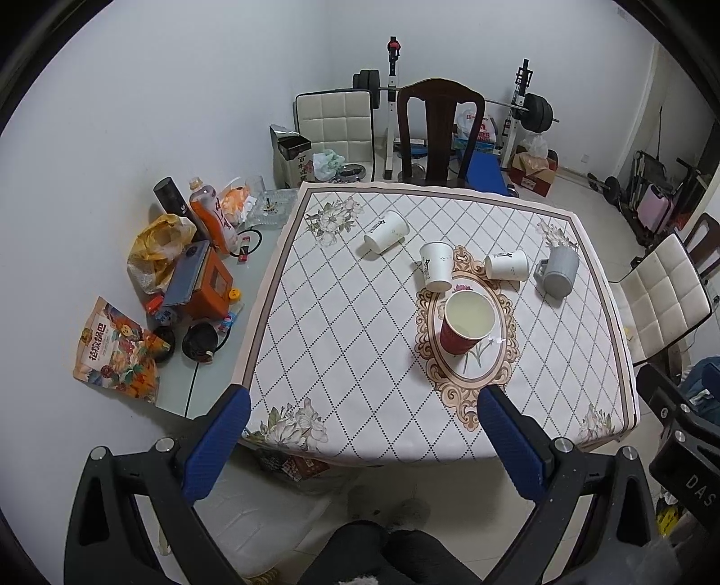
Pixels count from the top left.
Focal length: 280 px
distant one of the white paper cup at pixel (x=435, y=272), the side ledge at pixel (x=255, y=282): the side ledge
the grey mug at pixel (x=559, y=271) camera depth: 0.49 m
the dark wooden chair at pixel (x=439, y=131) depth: 1.10 m
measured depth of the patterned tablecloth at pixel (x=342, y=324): 0.54 m
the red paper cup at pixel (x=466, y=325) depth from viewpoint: 0.41 m
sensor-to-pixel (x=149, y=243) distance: 0.45 m
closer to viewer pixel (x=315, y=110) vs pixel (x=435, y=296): pixel (x=435, y=296)
